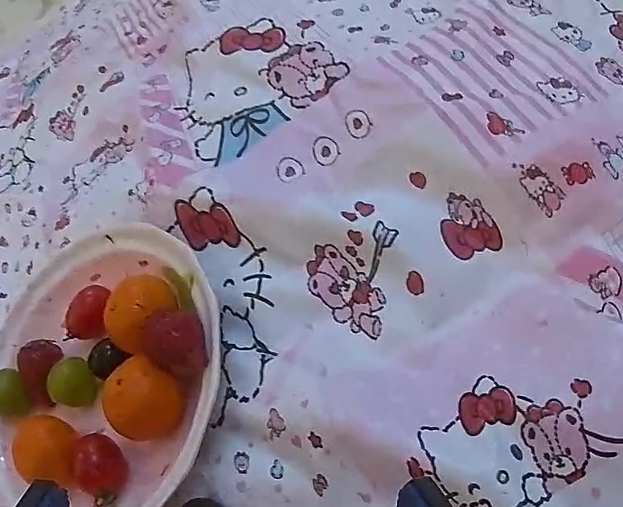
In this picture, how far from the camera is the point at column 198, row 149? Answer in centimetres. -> 30.3 cm
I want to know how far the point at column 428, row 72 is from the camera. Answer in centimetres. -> 24.8 cm
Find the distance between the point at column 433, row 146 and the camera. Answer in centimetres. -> 22.8 cm
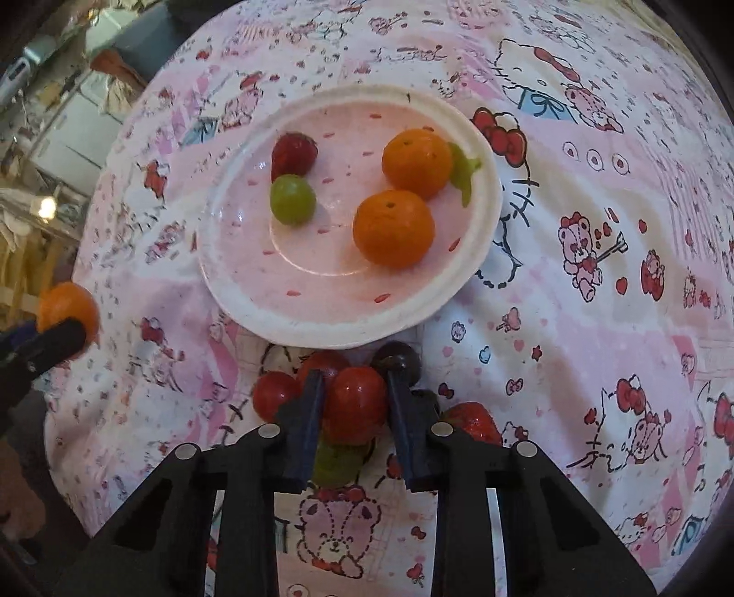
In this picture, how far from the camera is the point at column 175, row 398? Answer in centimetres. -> 16.9 cm
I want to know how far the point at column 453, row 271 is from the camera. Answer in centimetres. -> 13.2 cm
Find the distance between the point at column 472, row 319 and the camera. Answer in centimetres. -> 13.5 cm
